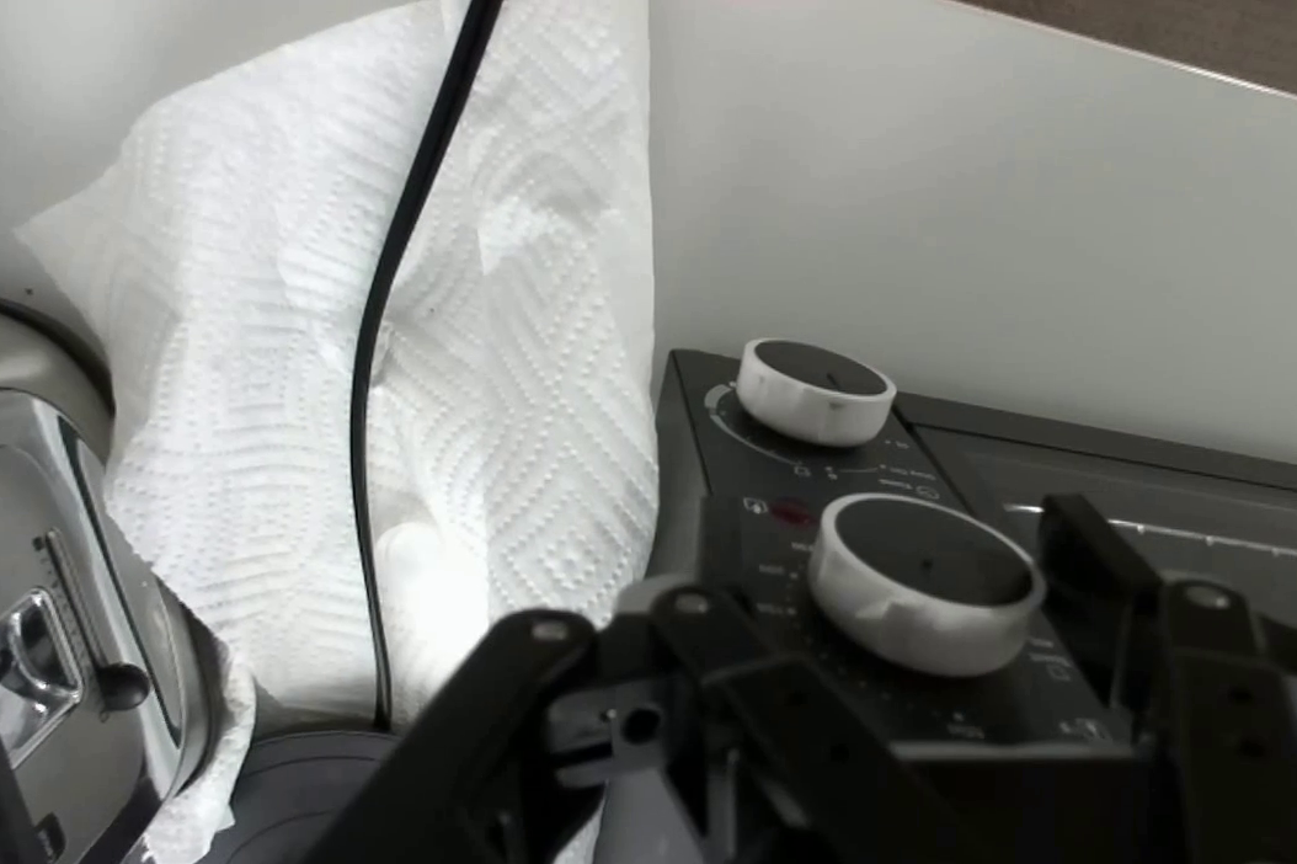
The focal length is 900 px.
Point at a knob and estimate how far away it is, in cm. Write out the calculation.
Pixel: (924, 582)
Opposite edges: (813, 550), (1027, 621)
Size in pixels = √((1027 - 813)² + (621 - 550)²) = 225 px
Actual size ≈ 3.9 cm
Depth = focal length · actual size / size in pixels = 900 · 3.9 / 225 = 15.6 cm
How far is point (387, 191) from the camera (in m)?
0.264
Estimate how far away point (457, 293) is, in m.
0.270
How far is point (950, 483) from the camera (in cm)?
24.1
